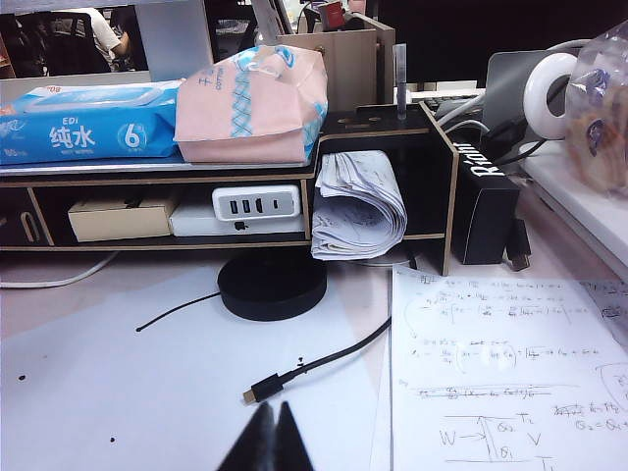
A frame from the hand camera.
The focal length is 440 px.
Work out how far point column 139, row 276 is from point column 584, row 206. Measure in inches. Straight line: 17.2 inches.
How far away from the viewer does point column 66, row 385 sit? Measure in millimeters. The depth is 324 millimeters.
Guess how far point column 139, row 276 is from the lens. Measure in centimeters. 45.3 centimeters.
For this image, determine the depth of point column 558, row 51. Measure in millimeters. It's about 554 millimeters away.
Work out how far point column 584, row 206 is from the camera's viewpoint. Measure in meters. Roughly 0.423 meters.
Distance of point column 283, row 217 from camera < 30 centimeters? no
